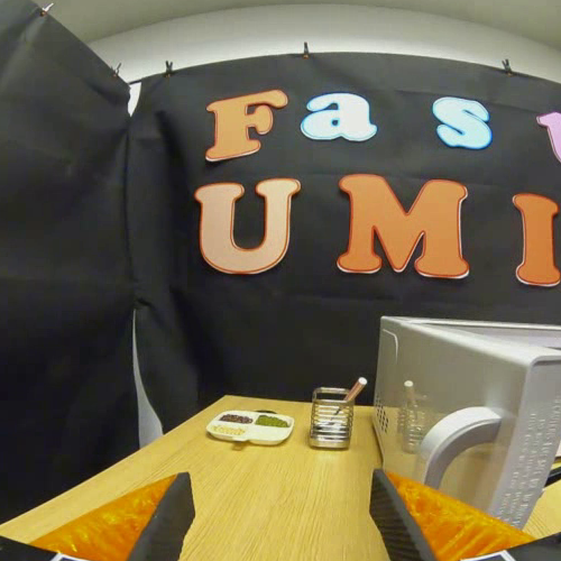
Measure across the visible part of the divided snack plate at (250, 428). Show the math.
True size ≈ 17.1 cm
Opposite edges: (207, 425), (293, 429)
Apparent size = sqrt((293 - 207)^2 + (429 - 425)^2) = 86 px
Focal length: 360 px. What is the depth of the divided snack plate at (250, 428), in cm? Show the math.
Depth = focal length * true size / apparent size = 360 * 17.1 / 86 = 71.6 cm
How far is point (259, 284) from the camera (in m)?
1.02
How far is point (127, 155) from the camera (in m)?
1.04
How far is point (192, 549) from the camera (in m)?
0.29
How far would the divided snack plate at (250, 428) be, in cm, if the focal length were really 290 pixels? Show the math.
Depth = focal length * true size / apparent size = 290 * 17.1 / 86 = 57.7 cm
